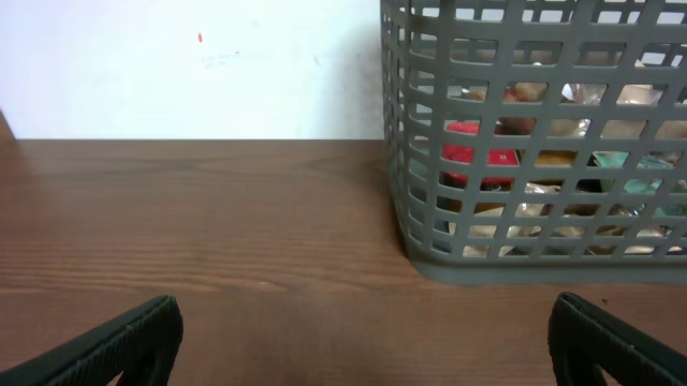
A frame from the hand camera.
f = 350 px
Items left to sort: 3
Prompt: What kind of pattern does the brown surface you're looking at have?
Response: Wood grain

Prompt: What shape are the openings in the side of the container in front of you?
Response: They are roughly rectangular with rounded corners.

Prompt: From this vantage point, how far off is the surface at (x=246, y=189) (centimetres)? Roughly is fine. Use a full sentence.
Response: The surface at (x=246, y=189) lies at roughly 47 centimetres from the camera.

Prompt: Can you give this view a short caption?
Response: Grey plastic basket on a brown table

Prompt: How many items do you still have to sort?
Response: I still have 3 items to sort.

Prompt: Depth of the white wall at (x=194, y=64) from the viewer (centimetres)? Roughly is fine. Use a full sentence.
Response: The camera's distance to the white wall at (x=194, y=64) comes out to 55 centimetres.

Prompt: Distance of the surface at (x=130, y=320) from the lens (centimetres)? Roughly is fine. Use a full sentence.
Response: In this image, the depth of the surface at (x=130, y=320) is roughly 8 centimetres.

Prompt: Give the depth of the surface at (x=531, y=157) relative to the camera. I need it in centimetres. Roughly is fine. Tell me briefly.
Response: The surface at (x=531, y=157) sits 24 centimetres from the camera.

